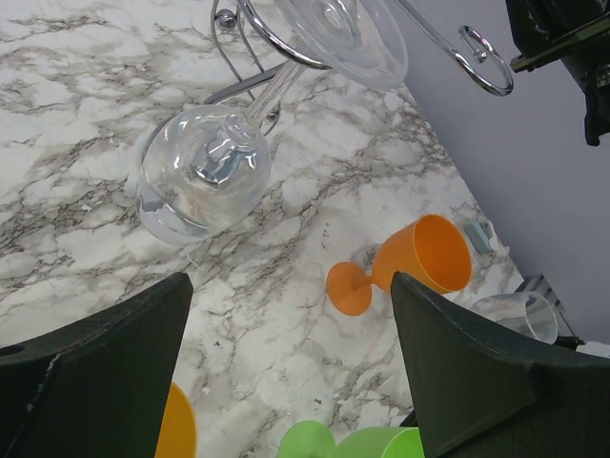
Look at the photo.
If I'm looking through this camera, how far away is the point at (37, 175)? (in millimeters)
369 mm

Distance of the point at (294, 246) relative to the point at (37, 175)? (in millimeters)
290 mm

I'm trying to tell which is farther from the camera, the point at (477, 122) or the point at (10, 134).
the point at (477, 122)

